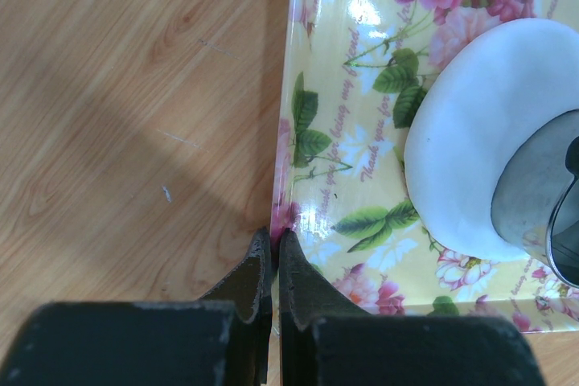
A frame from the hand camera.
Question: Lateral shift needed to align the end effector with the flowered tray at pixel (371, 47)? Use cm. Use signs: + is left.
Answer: -3.5

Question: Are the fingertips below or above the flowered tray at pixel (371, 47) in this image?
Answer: below

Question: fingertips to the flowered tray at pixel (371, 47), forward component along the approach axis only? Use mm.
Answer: 41

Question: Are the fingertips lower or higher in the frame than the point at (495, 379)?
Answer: higher

